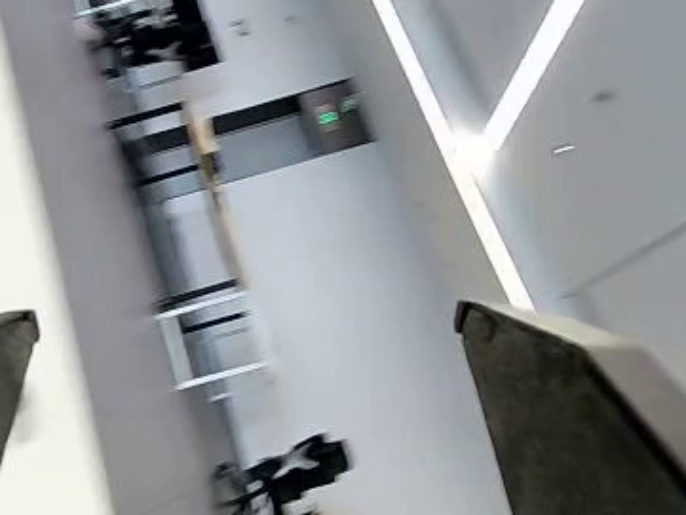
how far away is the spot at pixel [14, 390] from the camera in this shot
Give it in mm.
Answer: 85 mm
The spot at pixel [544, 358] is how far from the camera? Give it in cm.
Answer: 8 cm
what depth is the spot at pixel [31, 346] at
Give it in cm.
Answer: 9 cm
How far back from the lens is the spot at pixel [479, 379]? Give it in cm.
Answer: 10 cm
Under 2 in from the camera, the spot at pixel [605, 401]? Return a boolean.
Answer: false
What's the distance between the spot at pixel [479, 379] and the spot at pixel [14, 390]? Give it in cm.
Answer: 8 cm
